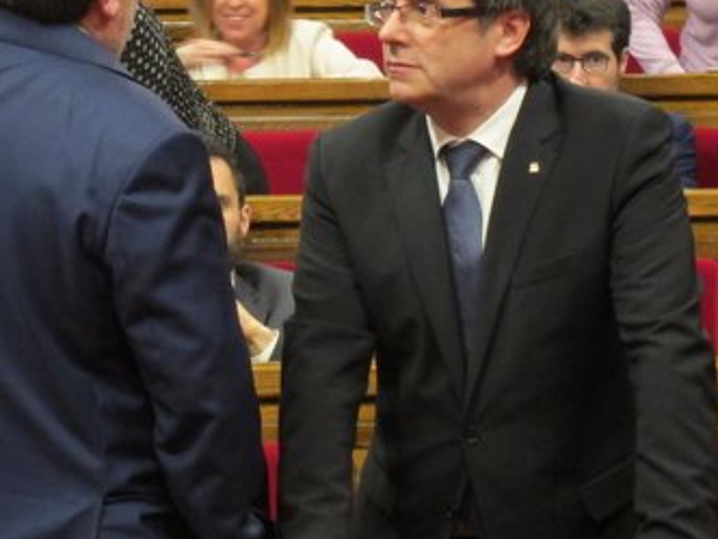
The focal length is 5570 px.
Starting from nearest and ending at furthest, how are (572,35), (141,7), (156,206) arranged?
1. (156,206)
2. (141,7)
3. (572,35)

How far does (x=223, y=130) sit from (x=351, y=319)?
313 centimetres

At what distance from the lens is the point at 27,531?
4858mm

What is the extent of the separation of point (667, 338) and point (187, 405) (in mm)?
502

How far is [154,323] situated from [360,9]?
318 inches

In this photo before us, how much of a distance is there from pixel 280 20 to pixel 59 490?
6523 millimetres

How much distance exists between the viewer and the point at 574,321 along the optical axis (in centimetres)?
526

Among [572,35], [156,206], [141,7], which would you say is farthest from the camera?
[572,35]

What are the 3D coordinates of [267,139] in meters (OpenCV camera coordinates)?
(-0.17, -0.24, 10.16)

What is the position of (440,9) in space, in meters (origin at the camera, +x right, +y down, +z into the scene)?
(0.08, -0.25, 5.30)

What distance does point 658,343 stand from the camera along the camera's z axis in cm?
509

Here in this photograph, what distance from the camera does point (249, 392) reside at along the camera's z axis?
195 inches

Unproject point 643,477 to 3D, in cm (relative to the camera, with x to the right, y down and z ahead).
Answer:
(26, 19, 509)

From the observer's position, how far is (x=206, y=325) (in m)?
4.83

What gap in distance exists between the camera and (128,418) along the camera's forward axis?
16.1ft

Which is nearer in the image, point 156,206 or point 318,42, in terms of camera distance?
point 156,206

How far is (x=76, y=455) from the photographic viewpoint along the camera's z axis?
16.0 ft

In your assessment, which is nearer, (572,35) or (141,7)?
(141,7)

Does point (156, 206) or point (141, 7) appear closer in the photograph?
point (156, 206)

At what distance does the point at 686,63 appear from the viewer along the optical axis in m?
11.9

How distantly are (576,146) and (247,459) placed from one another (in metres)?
0.55

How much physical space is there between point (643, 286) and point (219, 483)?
50 cm

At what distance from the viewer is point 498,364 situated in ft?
17.2
